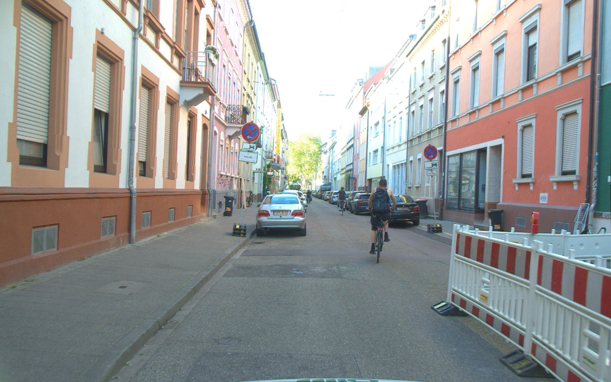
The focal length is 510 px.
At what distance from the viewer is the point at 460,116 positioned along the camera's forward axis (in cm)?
2610

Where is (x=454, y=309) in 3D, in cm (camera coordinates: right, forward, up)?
(183, 650, -147)

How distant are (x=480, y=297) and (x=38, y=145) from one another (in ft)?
22.1

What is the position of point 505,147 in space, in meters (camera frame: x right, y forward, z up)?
(7.70, 20.28, 1.51)

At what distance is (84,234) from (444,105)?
80.3ft

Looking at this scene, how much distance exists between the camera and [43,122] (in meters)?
8.00

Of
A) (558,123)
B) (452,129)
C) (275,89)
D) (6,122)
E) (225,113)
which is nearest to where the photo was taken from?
(6,122)

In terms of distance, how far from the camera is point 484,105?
2276 cm

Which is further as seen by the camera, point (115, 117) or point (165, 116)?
point (165, 116)

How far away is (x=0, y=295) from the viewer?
20.6 ft

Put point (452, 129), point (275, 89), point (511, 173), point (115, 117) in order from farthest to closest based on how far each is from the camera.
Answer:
point (275, 89)
point (452, 129)
point (511, 173)
point (115, 117)

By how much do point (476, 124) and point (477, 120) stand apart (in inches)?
11.5

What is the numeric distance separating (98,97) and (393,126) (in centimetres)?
3664

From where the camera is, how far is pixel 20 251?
698cm

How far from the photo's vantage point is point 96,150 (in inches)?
419

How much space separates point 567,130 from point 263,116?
3918 centimetres

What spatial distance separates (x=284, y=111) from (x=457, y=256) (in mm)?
71287

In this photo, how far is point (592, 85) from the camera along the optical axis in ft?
46.9

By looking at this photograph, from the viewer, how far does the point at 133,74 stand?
11.6m

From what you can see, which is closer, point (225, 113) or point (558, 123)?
point (558, 123)

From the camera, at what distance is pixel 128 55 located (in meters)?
11.3

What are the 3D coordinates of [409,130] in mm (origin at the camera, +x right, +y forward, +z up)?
(7363, 38134, 4082)

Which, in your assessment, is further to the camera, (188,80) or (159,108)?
(188,80)
